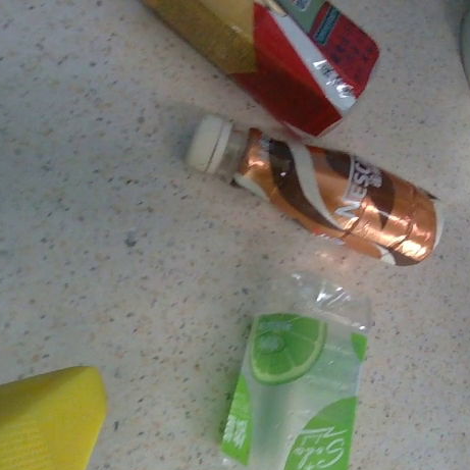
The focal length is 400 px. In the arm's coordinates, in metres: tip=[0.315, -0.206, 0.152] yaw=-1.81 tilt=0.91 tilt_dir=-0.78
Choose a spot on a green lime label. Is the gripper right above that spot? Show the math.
Green lime label: at (319, 456)
Going straight down, the gripper lands at: (153, 369)
Offset right in the picture ≈ 0.065 m
Offset up in the picture ≈ -0.037 m
Picture right, in the arm's axes = (cos(yaw), sin(yaw)) = (cos(-1.81), sin(-1.81)) = (-0.237, -0.972)
Picture up, in the arm's axes = (-sin(yaw), cos(yaw)) = (0.972, -0.237)
Move = offset right · picture right + offset up · picture up = 0.065 · (-0.237, -0.972) + (-0.037) · (0.972, -0.237) = (-0.051, -0.054) m
Target = tip + move = (0.315, -0.206) + (-0.051, -0.054) = (0.264, -0.260) m
Distance to move = √((-0.051)² + (-0.054)²) = 0.074 m
Lined up (within 0.02 m)? 0.074 ≥ 0.02, so no
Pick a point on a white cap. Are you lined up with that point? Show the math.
White cap: at (210, 138)
Going straight down, the gripper lands at: (153, 369)
Offset right in the picture ≈ 0.010 m
Offset up in the picture ≈ 0.122 m
Picture right, in the arm's axes = (cos(yaw), sin(yaw)) = (cos(-1.81), sin(-1.81)) = (-0.237, -0.972)
Picture up, in the arm's axes = (-sin(yaw), cos(yaw)) = (0.972, -0.237)
Move = offset right · picture right + offset up · picture up = 0.010 · (-0.237, -0.972) + 0.122 · (0.972, -0.237) = (0.116, -0.039) m
Target = tip + move = (0.315, -0.206) + (0.116, -0.039) = (0.431, -0.245) m
Distance to move = √(0.116² + (-0.039)²) = 0.122 m
Lined up (within 0.02 m)? 0.122 ≥ 0.02, so no
